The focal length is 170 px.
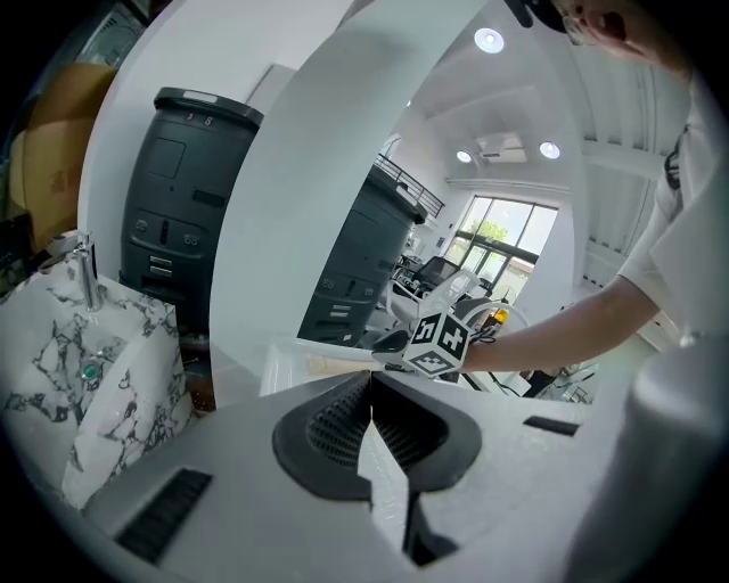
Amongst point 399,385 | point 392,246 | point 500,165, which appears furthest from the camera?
point 500,165

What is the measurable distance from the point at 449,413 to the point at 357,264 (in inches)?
27.14

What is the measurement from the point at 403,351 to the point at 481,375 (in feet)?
2.474

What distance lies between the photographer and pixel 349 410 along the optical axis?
8.0 centimetres

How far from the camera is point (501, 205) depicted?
4638 millimetres

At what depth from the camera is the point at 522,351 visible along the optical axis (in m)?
0.207

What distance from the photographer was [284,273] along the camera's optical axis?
0.327 m

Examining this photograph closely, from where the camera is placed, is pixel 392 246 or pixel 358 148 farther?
pixel 392 246

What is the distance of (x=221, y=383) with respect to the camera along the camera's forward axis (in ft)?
1.284

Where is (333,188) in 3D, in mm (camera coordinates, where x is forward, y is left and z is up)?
(283, 61, 184)

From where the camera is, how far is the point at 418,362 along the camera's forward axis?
0.252m

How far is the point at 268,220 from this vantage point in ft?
0.886

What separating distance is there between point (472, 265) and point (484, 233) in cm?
122.6

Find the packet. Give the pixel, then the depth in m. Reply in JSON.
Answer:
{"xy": [336, 366], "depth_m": 0.406}

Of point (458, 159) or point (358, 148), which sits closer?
point (358, 148)

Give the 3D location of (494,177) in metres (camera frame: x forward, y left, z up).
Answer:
(4.236, -4.174, 3.679)

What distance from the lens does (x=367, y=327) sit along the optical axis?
4.990 ft

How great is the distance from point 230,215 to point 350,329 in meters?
0.779
